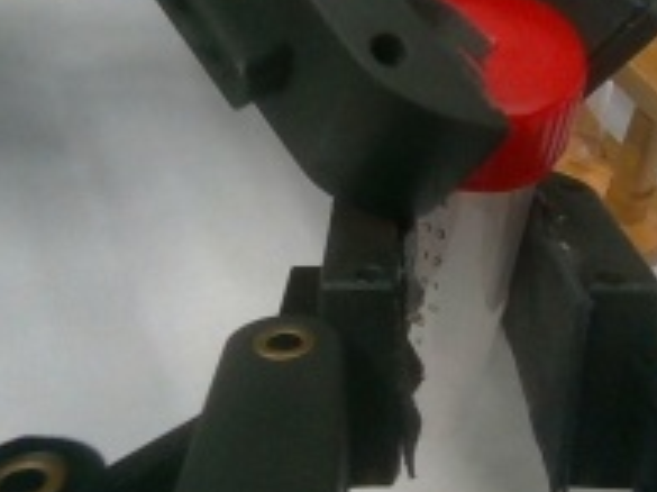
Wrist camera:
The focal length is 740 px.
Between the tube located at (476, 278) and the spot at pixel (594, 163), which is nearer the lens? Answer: The tube located at (476, 278)
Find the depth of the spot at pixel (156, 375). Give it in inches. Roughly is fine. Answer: 9in
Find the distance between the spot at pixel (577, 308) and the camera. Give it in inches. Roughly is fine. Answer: 3in
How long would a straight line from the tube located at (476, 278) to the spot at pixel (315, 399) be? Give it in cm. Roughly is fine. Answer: 3cm
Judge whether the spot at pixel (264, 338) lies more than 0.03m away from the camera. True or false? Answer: True
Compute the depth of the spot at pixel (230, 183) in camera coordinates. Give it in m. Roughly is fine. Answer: 0.28m
